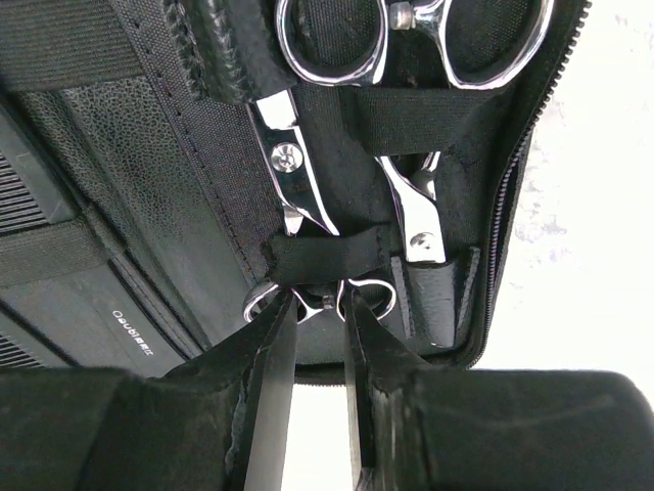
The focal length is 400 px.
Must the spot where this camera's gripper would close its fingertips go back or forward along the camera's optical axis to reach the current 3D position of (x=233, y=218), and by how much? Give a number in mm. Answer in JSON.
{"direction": "back", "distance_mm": 26}

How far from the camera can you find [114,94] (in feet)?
0.314

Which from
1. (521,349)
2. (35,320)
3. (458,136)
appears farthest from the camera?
(521,349)

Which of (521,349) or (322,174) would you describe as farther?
(521,349)

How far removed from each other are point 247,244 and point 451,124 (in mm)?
73

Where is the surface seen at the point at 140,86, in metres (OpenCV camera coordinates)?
(-0.046, -0.037, 0.095)

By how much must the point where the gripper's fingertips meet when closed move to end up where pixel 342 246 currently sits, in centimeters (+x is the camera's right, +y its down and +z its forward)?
(0.8, -1.8, -2.5)

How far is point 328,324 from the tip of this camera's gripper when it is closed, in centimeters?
2.1

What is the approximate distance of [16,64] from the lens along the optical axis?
8.9cm

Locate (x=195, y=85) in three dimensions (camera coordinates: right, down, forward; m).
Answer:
(-0.032, -0.036, 0.092)

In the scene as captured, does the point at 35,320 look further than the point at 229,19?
Yes

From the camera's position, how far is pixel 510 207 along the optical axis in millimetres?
127

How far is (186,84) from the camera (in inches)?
3.66

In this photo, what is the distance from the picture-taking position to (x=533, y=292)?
0.564ft

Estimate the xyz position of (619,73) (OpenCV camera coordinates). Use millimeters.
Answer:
(75, -45, 104)

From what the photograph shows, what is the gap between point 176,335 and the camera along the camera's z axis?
0.543 ft

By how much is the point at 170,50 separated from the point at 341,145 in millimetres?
45

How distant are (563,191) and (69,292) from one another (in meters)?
0.177

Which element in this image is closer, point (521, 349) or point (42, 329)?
point (42, 329)

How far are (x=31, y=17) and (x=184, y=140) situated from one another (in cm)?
3.8

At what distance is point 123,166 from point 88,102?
1.9 centimetres

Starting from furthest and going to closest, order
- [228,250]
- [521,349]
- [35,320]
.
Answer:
1. [521,349]
2. [35,320]
3. [228,250]

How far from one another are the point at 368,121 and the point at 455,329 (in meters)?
0.106

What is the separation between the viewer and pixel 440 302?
0.491ft

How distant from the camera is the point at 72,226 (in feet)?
0.397

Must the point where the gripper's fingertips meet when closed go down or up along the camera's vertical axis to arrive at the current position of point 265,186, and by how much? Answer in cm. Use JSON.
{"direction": "up", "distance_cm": 3.5}

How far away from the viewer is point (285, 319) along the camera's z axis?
109mm
